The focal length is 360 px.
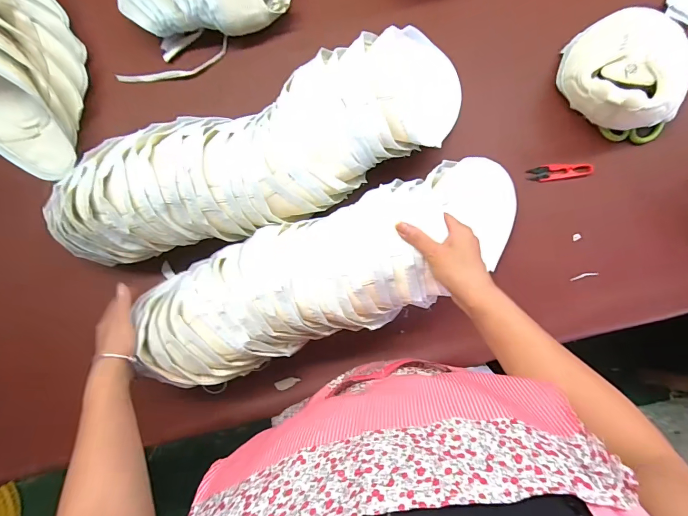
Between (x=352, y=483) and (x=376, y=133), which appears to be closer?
(x=352, y=483)

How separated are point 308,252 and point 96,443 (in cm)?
32.8

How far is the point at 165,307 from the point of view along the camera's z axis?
1.705ft

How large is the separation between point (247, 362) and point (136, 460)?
0.560ft

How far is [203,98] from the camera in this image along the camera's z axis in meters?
0.768

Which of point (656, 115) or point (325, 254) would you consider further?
point (656, 115)

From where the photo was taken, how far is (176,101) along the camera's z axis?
72.5 centimetres

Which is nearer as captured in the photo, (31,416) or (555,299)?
(555,299)

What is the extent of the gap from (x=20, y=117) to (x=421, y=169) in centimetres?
70.8

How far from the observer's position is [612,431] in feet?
1.037

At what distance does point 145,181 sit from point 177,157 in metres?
0.055

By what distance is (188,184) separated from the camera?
1.615 feet

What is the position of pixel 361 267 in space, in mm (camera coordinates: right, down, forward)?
(23, 13, 469)

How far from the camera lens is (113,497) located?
37.4 cm

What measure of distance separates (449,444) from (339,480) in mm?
76

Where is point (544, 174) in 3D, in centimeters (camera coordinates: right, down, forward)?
(33.7, -14.0, 61.4)

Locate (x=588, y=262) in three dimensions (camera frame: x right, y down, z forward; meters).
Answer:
(0.404, 0.008, 0.603)

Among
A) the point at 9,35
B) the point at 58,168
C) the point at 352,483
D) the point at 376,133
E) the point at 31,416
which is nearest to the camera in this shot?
the point at 352,483

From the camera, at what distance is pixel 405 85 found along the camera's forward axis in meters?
0.523

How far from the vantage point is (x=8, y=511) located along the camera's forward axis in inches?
48.76

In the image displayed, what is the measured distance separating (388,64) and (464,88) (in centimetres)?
18.8

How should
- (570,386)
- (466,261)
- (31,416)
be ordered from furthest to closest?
1. (31,416)
2. (466,261)
3. (570,386)

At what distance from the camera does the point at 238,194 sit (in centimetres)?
49.8
